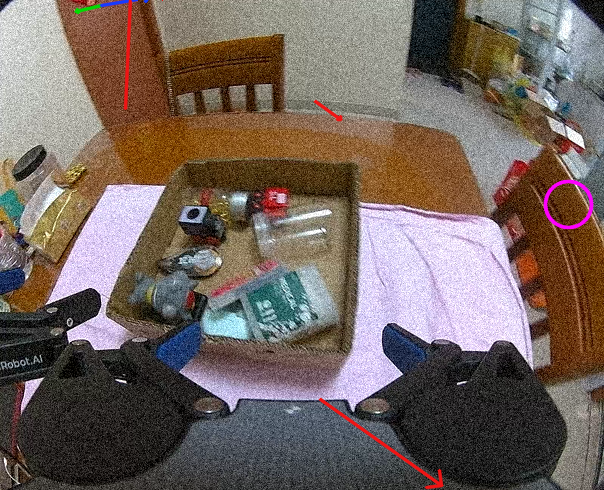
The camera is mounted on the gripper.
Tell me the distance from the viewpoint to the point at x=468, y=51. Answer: Approximately 2.30 m
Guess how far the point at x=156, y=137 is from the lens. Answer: Approximately 0.55 m
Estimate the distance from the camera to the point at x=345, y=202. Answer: Approximately 0.40 m
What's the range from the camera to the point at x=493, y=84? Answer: Approximately 2.37 m
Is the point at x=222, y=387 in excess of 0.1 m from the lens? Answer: Yes
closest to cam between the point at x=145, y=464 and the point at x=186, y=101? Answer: The point at x=145, y=464
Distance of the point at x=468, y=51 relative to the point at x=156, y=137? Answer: Approximately 3.58 m
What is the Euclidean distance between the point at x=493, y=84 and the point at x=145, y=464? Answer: Approximately 3.87 m
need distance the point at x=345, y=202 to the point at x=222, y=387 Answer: Approximately 0.29 m
